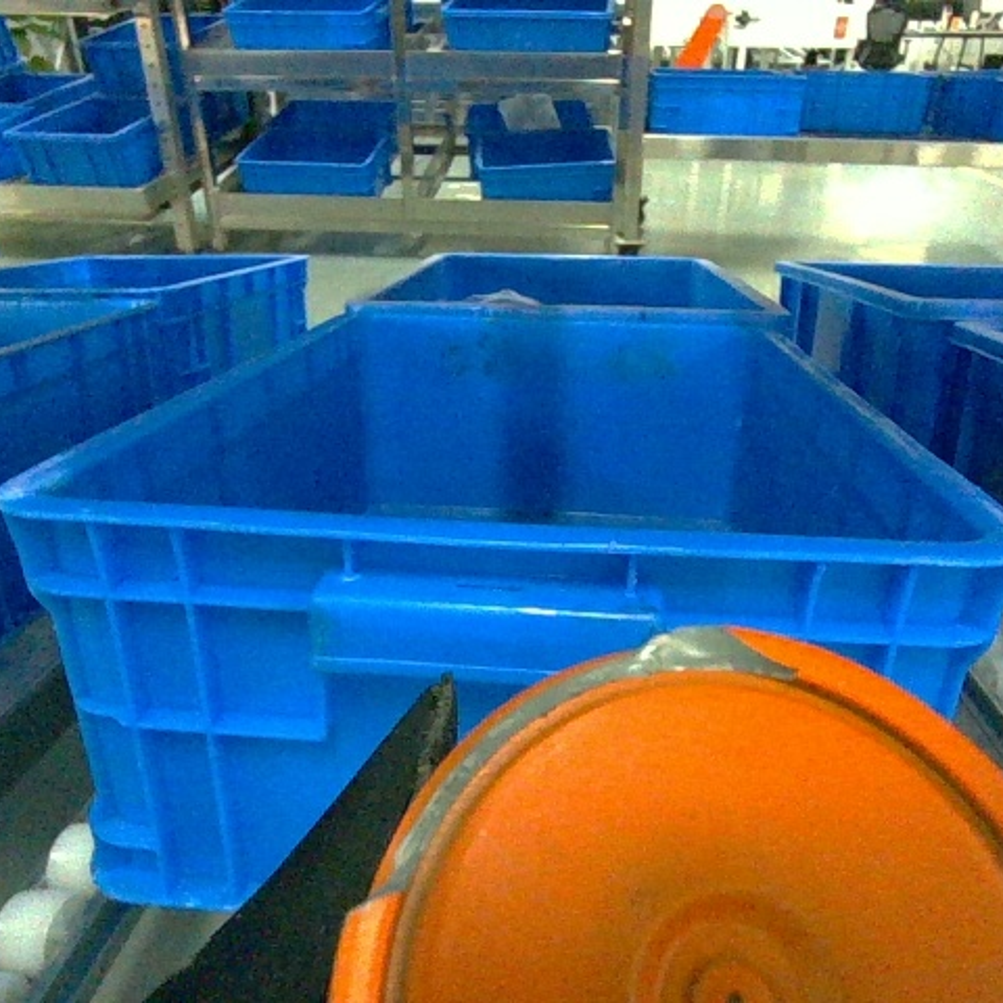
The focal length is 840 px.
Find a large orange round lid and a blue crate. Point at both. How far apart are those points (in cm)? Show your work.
Large orange round lid: pixel (671, 893), depth ≈ 7.5 cm
Blue crate: pixel (481, 496), depth ≈ 67.3 cm
Gap in the image plane ≈ 6.9 cm
Depth gap = 67.3 - 7.5 = 59.8 cm
Distance = √(gap in the image plane² + depth gap²) = √(6.9² + 59.8²) = 60.2 cm
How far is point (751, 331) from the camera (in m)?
0.61
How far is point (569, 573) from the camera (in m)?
0.24
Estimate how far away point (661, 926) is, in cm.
7.3
